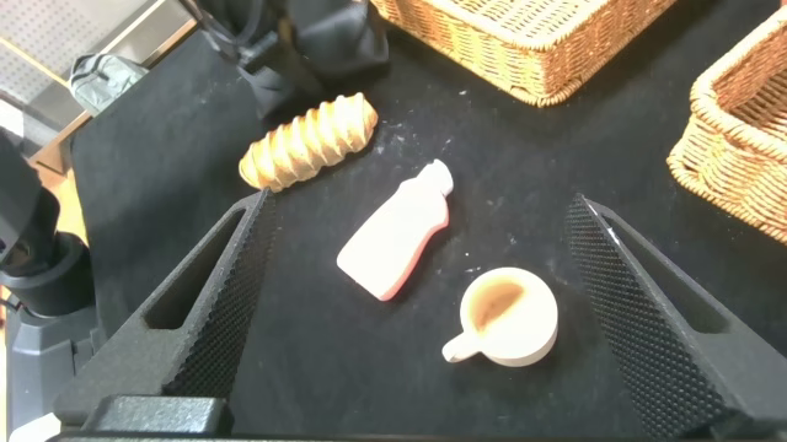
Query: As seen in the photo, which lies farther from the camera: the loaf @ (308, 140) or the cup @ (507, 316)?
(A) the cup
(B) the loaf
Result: (B)
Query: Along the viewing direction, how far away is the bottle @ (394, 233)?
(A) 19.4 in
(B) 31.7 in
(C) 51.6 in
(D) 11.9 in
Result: (D)
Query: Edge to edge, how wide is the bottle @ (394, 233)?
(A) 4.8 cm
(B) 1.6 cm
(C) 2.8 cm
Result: (A)
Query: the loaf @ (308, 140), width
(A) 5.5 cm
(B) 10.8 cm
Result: (A)
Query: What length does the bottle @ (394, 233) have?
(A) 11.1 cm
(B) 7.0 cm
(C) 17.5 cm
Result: (A)
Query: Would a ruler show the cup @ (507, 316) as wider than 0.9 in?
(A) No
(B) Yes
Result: (B)
